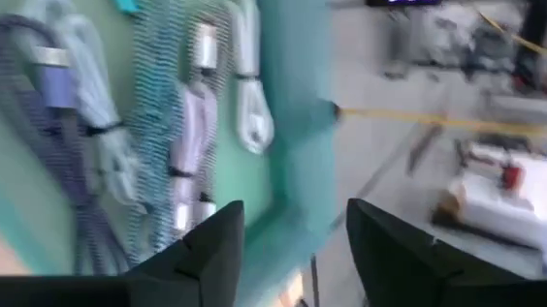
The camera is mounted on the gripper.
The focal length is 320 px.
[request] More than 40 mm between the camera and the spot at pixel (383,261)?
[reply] Yes
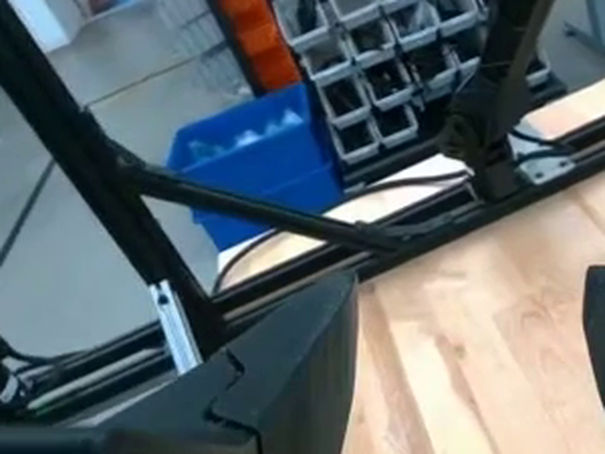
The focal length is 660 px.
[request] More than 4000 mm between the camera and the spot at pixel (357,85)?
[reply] No
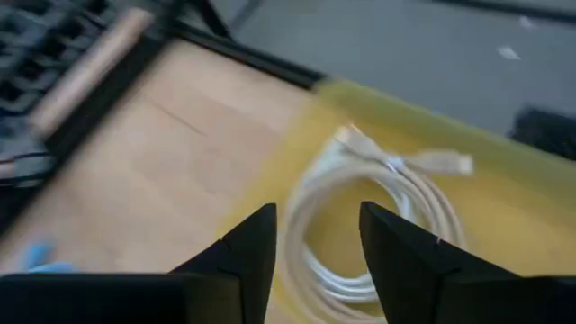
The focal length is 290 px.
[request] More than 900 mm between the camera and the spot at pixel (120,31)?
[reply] No
